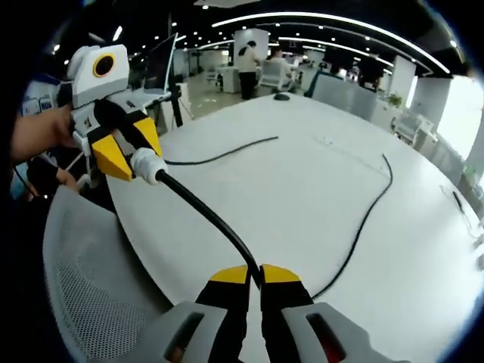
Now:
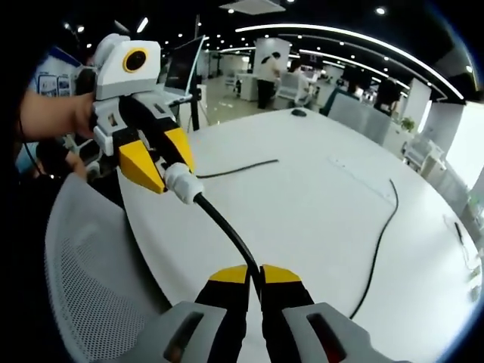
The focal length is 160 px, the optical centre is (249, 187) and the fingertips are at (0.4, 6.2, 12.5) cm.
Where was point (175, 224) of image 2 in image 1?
[166, 221]
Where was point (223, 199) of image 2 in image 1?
[209, 186]
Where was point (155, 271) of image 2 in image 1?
[152, 272]
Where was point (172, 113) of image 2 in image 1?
[144, 107]
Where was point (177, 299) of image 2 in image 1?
[177, 298]
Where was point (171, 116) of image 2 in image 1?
[141, 109]
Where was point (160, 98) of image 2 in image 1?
[132, 96]
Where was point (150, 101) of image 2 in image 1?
[123, 99]
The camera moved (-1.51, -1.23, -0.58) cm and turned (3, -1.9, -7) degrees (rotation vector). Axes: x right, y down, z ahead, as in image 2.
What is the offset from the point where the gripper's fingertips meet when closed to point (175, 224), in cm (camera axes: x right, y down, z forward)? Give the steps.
In image 1: (166, 221)
Lens distortion: too large to triangulate
Depth by eye: about 28.2 cm
Right of the camera: about -14.3 cm
Down from the camera: about 7.2 cm
From the fingertips = (right, down, depth) - fingertips = (-14.3, 7.2, 28.2) - (0.4, 6.2, 12.5) = (-14.7, 1.0, 15.7) cm
Between the fingers? no
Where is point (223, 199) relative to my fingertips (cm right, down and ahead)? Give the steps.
In image 1: (209, 186)
Lens distortion: small
Without the rotation = (209, 186) rotated by (-3, 1.9, 7) degrees = (214, 190)
Parallax in x = 214 - 223 = -9 px, too small to triangulate
Depth by eye: about 34.3 cm
Right of the camera = (x - centre x) * depth / focal length = (223 - 249) * 34.3 / 160 = -5.6 cm
Down from the camera = (y - centre y) * depth / focal length = (199 - 187) * 34.3 / 160 = 2.6 cm
From the fingertips = (right, down, depth) - fingertips = (-5.6, 2.6, 34.3) - (0.4, 6.2, 12.5) = (-6.0, -3.6, 21.8) cm
Between the fingers? no
